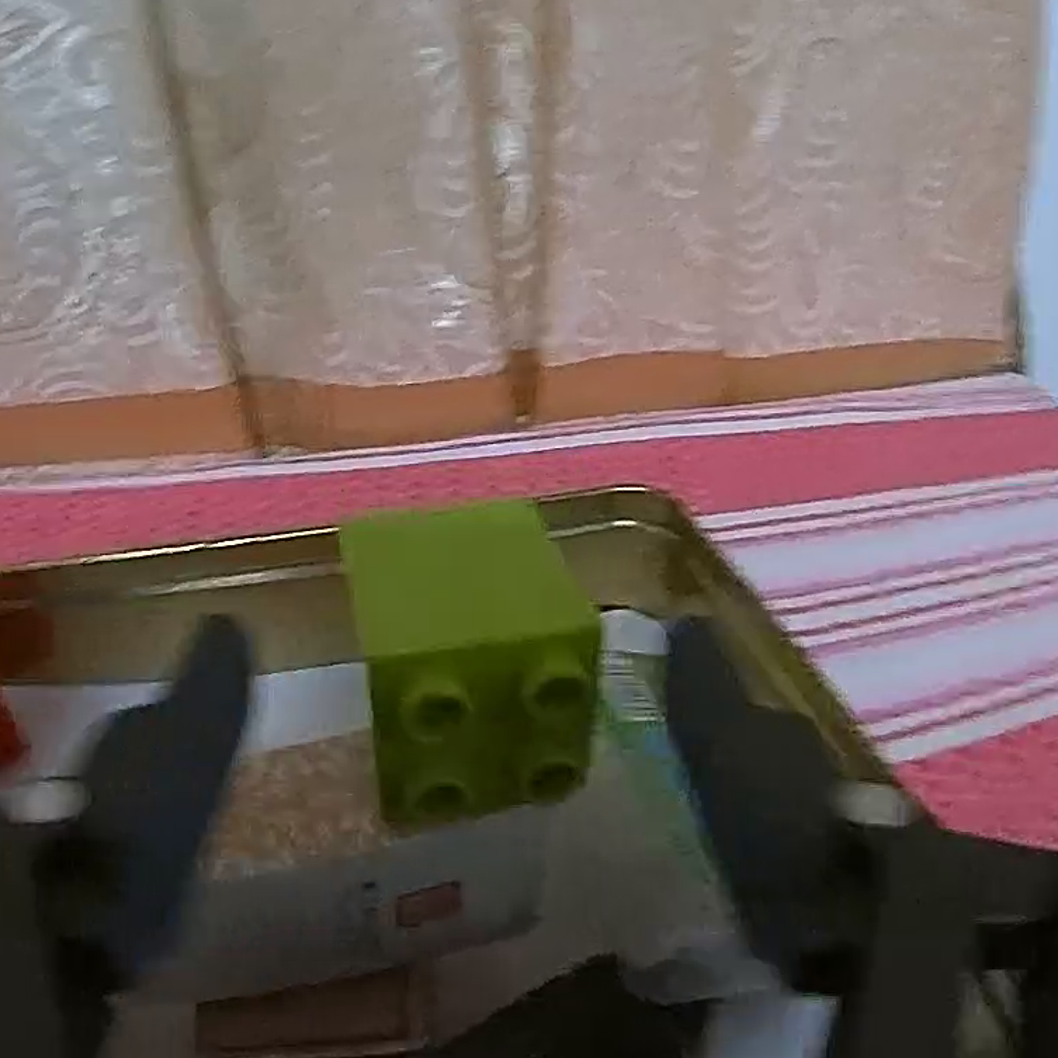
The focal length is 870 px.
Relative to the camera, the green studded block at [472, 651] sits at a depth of 0.09m.
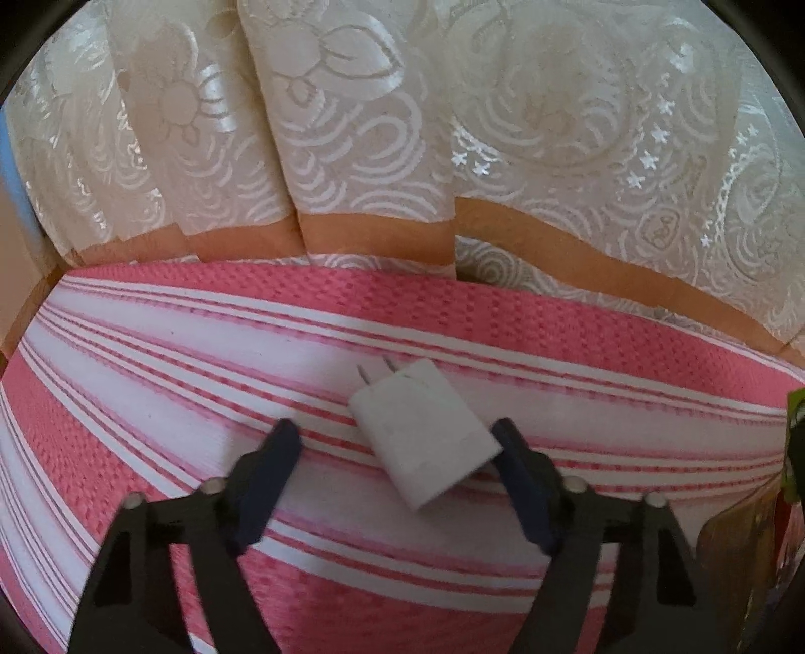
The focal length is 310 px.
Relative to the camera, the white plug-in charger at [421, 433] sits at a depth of 0.10m.
